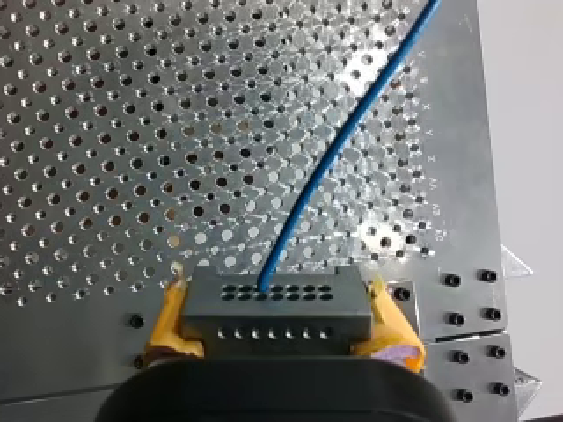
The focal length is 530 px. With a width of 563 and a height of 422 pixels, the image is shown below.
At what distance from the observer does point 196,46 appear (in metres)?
0.390

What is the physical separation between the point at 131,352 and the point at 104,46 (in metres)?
0.222

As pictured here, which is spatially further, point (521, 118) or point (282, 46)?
point (521, 118)

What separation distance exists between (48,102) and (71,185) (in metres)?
0.060

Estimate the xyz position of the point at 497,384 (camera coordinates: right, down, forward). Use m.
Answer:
(0.169, 0.136, 0.419)

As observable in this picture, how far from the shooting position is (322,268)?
401mm

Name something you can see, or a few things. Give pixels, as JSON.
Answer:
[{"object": "blue cable", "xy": [328, 160]}, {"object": "dark grey connector", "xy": [273, 305]}]

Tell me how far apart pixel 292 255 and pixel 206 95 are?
13.5 centimetres

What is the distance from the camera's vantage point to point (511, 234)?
43.9 centimetres

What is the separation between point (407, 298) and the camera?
0.402 meters

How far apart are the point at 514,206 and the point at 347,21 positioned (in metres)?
0.200

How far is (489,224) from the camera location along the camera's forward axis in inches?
16.55

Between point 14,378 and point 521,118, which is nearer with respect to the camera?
point 14,378

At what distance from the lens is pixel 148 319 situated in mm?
384

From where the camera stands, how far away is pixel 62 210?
1.236 feet

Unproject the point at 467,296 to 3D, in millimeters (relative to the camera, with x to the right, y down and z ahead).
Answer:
(145, 67, 417)

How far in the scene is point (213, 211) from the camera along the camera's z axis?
0.391 meters

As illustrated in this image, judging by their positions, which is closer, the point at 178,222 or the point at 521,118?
the point at 178,222
